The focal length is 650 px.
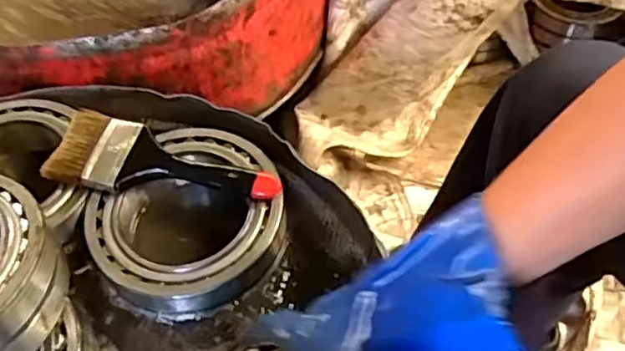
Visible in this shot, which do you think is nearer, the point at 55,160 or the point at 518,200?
the point at 518,200

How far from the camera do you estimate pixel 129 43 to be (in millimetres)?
660

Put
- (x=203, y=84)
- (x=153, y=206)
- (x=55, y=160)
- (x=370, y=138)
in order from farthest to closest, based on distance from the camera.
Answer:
(x=370, y=138), (x=203, y=84), (x=153, y=206), (x=55, y=160)

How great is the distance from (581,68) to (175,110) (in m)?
0.362

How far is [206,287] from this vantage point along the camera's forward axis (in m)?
0.506

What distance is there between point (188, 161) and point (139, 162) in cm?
4.1

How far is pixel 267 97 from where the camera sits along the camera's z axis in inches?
32.48

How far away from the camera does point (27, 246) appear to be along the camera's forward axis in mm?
450

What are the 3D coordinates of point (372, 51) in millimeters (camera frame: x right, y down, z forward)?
(79, -165, 866)

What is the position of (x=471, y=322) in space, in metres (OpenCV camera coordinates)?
(0.084, 0.077, 0.343)

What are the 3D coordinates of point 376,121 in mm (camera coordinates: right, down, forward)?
(93, -78, 946)

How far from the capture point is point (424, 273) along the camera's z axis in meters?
0.376

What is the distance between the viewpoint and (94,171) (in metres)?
0.545

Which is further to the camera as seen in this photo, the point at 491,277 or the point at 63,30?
the point at 63,30

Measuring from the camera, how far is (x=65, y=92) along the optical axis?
0.623m

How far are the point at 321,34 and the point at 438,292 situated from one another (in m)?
0.574

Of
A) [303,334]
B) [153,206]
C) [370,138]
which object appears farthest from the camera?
[370,138]

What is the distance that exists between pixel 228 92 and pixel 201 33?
0.100m

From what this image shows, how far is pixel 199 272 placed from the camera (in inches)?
20.24

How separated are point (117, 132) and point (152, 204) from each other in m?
0.080

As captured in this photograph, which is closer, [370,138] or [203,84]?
[203,84]

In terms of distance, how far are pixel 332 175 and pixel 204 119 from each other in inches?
12.76

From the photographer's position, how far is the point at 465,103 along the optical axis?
1.112 m
